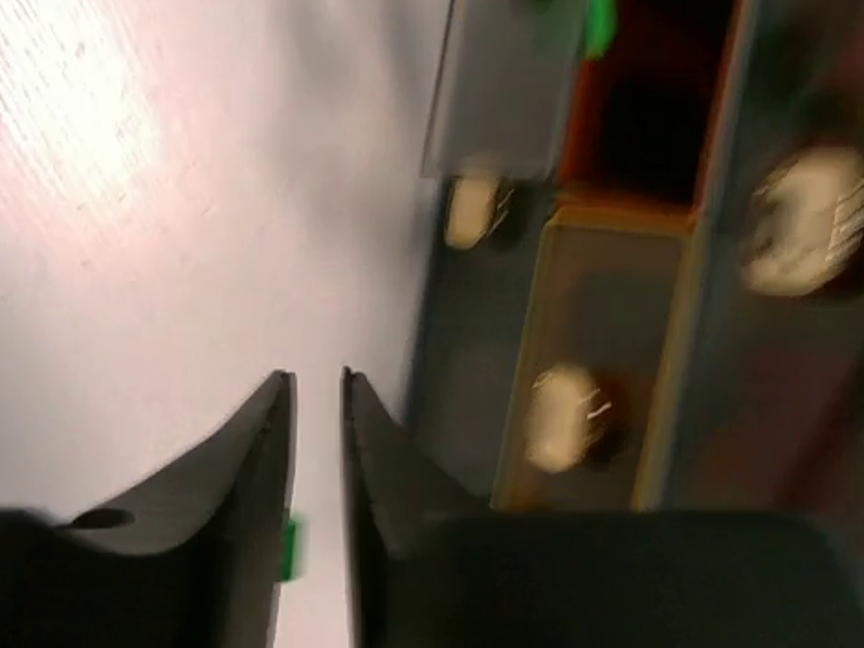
<question>Looking at this frame, should the TCP go left to align with the drawer at (609, 263)? Answer yes or no.</question>
<answer>no</answer>
<question>Along the gripper's pointing direction, would the drawer at (609, 263) lie beyond a 0.3 m advance? Answer yes or no.</question>
<answer>no</answer>
